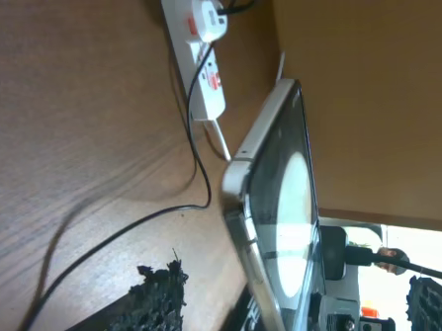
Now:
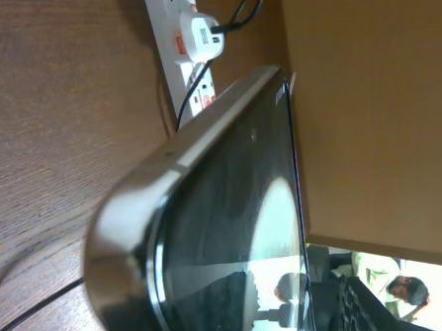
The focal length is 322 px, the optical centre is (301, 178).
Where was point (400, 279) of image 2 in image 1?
[382, 251]
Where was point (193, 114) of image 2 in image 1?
[201, 89]
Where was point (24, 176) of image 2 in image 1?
[73, 142]
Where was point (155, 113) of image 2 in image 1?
[169, 88]
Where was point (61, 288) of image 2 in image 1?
[106, 238]
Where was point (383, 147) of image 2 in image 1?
[367, 121]
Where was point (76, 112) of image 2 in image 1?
[108, 86]
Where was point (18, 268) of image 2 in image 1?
[74, 219]
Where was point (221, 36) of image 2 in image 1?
[225, 17]
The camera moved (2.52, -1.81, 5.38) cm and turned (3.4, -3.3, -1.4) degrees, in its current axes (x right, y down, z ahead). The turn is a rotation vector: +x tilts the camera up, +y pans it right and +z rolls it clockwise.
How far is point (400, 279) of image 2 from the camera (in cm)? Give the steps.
Match in image 1: (382, 251)
Lens distortion: small
With the camera's turn undone = (382, 251) rotated by (-3.4, 3.3, 1.4) degrees = (401, 275)
Parallax in y = 275 - 279 = -4 px, too small to triangulate
Depth: about 247.2 cm
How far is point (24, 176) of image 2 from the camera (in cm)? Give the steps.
Match in image 1: (73, 142)
Lens distortion: too large to triangulate
Depth: about 23.7 cm
